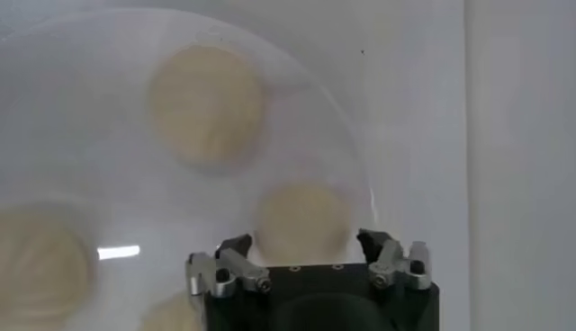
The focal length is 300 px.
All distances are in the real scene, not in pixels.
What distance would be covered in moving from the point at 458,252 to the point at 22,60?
1.403ft

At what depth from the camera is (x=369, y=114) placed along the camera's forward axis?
0.979 ft

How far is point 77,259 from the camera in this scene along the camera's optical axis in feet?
0.64

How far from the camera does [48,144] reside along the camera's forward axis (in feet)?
0.62

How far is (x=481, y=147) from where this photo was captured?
0.35 m

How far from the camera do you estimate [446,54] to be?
1.138ft

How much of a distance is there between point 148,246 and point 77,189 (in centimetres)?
6.0

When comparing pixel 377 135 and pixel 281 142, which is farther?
pixel 377 135

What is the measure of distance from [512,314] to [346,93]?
0.988ft

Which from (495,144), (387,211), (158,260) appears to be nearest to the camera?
(158,260)

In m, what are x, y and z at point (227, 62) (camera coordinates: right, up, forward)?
(-0.050, 0.085, 0.233)

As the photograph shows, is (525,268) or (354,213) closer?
(354,213)

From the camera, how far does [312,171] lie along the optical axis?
0.875 ft

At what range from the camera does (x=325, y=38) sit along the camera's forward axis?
0.28m

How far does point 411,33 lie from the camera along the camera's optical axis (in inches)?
12.83

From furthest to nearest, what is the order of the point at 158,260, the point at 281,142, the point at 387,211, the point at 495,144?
the point at 495,144
the point at 387,211
the point at 281,142
the point at 158,260

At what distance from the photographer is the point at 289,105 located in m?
0.26

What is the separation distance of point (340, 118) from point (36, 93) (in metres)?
0.23

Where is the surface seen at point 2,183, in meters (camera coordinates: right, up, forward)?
(-0.176, -0.008, 0.179)

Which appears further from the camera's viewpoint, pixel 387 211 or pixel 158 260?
pixel 387 211

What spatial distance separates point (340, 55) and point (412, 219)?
0.609 ft

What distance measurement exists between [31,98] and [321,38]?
0.23 meters

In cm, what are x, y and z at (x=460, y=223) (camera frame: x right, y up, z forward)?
(19.8, -6.1, 34.3)
